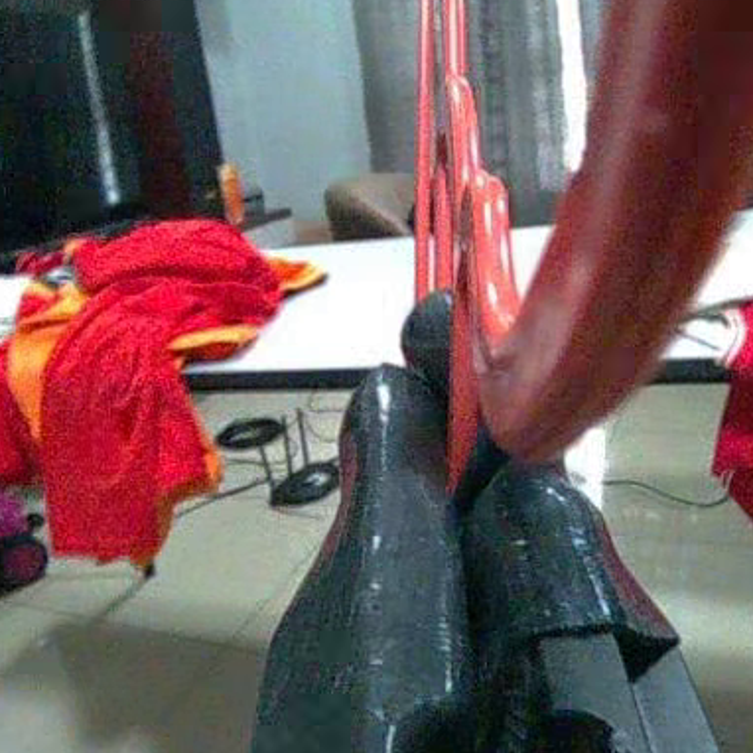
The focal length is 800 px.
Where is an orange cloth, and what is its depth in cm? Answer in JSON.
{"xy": [91, 407], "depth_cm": 73.7}
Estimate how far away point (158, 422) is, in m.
0.735
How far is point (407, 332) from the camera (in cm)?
10.4
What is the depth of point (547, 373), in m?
0.063
